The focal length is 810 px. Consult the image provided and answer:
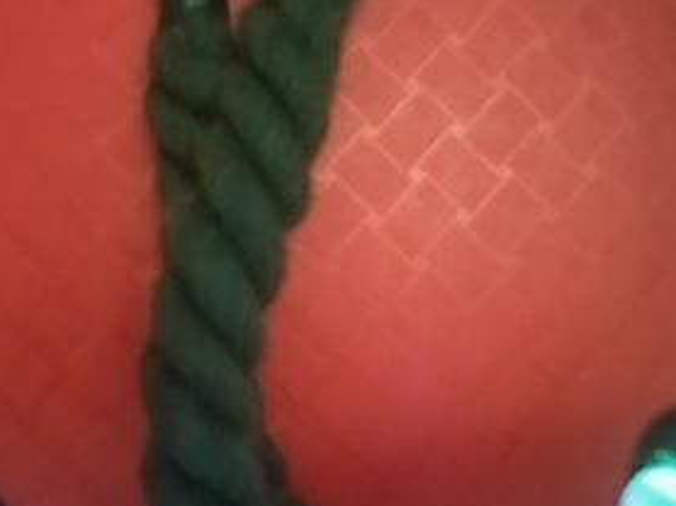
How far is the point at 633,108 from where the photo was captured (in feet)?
0.353

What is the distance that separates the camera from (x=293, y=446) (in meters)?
0.102

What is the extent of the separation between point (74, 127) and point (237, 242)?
1.19 inches

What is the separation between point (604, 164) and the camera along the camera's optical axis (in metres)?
0.107

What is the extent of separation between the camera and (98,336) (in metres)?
0.101

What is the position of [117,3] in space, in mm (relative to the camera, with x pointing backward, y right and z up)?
(-102, -28, 32)

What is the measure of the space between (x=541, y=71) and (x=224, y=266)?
0.051 metres

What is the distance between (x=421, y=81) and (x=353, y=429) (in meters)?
0.046

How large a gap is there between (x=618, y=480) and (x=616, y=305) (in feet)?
0.076

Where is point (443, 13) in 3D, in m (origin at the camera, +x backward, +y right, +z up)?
(-0.106, 0.014, 0.032)

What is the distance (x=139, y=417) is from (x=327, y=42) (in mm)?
52

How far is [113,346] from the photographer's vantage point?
10.1 cm

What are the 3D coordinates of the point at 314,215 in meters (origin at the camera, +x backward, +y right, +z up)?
(-0.103, -0.003, 0.005)

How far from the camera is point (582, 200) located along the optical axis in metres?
0.106

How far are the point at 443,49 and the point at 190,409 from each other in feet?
0.187

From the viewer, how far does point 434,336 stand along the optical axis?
104mm

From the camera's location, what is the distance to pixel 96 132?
0.332 ft

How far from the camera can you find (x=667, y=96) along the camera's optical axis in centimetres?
10.8
